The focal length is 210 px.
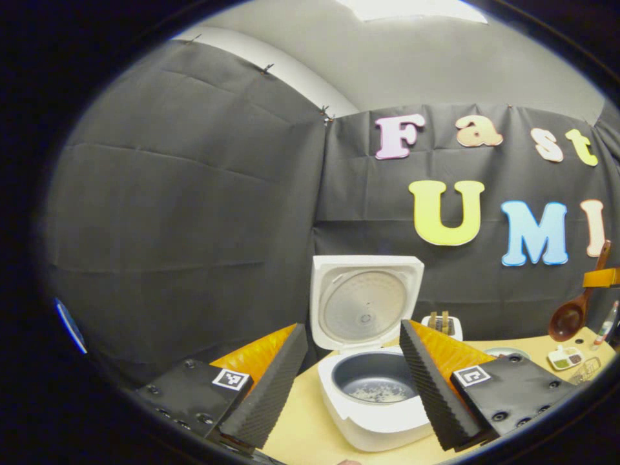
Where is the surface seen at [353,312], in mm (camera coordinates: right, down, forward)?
(92, 208, 427)

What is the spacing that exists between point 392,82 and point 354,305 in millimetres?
3034

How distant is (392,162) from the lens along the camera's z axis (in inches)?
38.35

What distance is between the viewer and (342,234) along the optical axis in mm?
1070

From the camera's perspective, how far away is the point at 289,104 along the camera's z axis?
1.03 metres

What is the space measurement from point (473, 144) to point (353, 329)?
104.7 centimetres

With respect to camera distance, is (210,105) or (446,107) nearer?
(210,105)

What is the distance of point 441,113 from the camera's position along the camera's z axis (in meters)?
0.81

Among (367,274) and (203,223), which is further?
(203,223)

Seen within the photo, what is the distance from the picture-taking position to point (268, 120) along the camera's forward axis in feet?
3.01

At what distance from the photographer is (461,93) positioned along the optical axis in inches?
60.09

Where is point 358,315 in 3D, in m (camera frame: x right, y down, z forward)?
(0.106, 0.219, 0.431)

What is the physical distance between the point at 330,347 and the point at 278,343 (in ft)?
1.27

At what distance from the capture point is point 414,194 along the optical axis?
0.86 metres

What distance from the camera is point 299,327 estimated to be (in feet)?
0.46

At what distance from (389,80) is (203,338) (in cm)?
333.5

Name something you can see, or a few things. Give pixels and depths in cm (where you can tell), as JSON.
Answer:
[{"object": "spoon", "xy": [570, 316]}, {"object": "white rice cooker", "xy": [373, 413]}, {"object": "small white chopstick holder", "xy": [443, 326], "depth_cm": 46.6}]

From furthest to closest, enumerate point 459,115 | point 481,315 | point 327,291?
point 459,115 → point 481,315 → point 327,291
